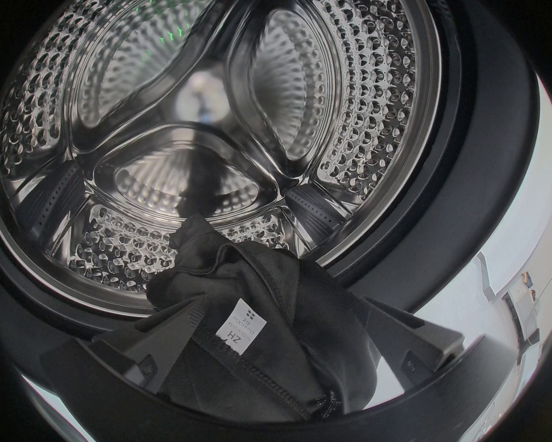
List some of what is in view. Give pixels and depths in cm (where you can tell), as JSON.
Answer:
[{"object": "drum", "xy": [190, 116], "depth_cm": 17.0}, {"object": "black garment", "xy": [310, 334]}]

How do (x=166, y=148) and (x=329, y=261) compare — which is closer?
(x=329, y=261)

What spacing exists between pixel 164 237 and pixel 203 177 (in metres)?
0.136

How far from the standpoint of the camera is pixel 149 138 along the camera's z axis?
16.6 cm

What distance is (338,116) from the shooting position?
0.238 metres

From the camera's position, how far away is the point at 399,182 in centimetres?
9.9

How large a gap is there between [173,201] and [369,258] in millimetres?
322

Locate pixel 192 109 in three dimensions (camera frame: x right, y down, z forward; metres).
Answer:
(-0.119, -0.158, 0.164)

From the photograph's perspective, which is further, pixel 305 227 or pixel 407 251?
pixel 305 227

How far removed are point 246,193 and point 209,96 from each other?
0.614 ft

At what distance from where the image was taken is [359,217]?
0.132 meters

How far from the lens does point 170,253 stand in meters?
0.229

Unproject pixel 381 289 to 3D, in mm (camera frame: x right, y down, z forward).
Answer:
(81, 53, 93)

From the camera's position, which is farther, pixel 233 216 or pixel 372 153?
pixel 233 216

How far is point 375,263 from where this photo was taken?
0.104 meters

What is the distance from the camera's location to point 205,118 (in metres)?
0.182

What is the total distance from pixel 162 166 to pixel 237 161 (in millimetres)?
131

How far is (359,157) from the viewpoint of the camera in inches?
8.71
